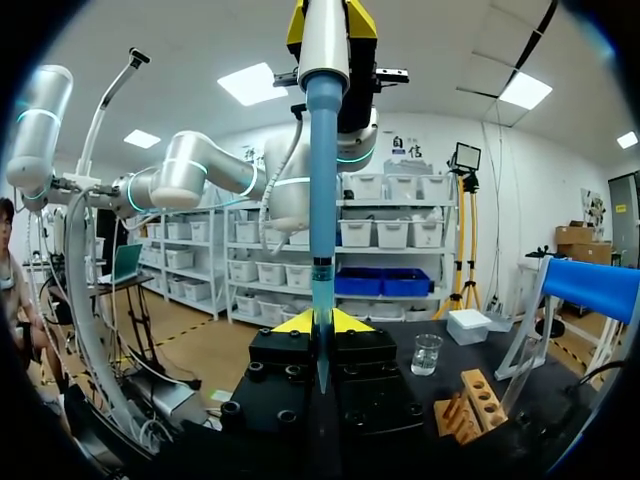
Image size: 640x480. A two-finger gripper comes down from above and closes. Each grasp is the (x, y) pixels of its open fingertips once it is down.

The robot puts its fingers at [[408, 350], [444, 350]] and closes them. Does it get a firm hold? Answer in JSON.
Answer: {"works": true}

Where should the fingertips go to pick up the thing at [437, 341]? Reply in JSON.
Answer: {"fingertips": [[408, 350], [444, 353]]}

